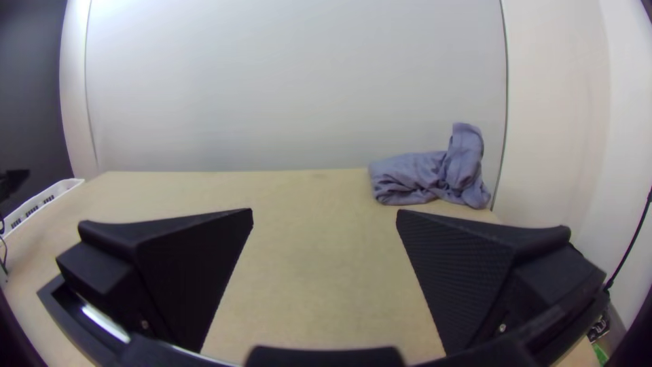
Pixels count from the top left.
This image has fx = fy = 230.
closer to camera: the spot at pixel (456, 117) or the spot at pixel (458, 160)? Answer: Should be the spot at pixel (458, 160).
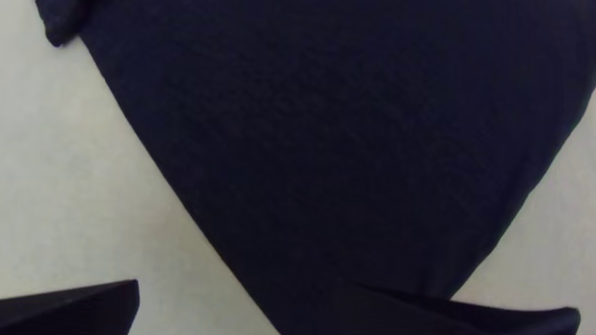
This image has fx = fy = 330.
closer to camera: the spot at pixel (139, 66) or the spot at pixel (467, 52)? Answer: Should be the spot at pixel (139, 66).
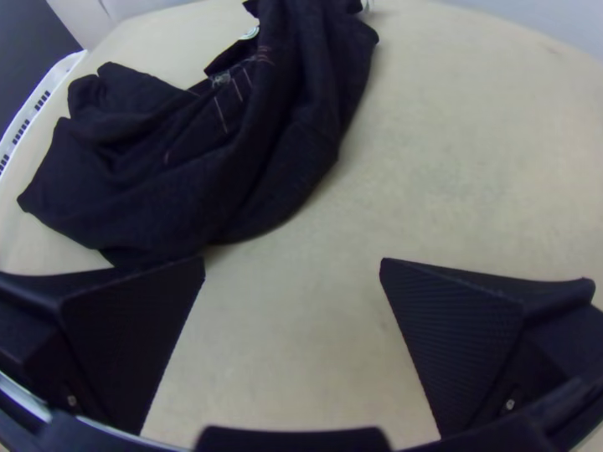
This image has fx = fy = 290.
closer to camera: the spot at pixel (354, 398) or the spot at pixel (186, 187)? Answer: Should be the spot at pixel (354, 398).
